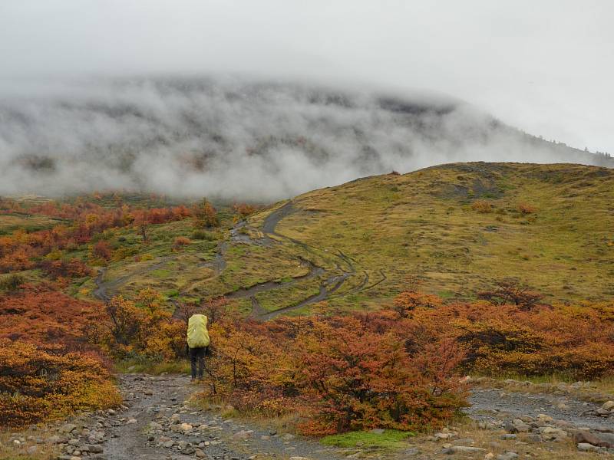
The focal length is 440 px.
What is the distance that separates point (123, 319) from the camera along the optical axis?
93.9ft

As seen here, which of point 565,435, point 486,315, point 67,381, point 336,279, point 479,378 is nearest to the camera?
point 565,435

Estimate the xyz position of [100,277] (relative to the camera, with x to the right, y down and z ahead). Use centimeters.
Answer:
(-3034, 704, 6462)

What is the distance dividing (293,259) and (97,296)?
32448 millimetres

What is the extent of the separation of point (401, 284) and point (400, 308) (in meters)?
26.8

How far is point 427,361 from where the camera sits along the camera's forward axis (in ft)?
37.0

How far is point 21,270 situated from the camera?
7500 centimetres

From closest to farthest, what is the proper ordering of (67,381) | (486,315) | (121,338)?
(67,381), (486,315), (121,338)

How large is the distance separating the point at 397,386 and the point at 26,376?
405 inches

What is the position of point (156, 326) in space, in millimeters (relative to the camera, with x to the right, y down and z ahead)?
(-9964, 6364, 29109)

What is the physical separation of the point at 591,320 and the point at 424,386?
1888 cm

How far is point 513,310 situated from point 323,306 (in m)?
21.3

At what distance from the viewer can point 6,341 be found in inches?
584

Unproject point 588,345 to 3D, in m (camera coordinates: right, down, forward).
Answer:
(9.82, 4.03, 15.38)

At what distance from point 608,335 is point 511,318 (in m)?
4.70

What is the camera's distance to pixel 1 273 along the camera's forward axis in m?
75.1

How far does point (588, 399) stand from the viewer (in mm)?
11750

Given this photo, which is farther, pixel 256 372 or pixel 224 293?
pixel 224 293

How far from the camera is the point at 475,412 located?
456 inches

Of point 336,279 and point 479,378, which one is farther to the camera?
point 336,279

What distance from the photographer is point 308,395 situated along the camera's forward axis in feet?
37.7

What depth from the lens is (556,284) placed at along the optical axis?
2276 inches

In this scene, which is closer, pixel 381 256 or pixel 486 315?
pixel 486 315
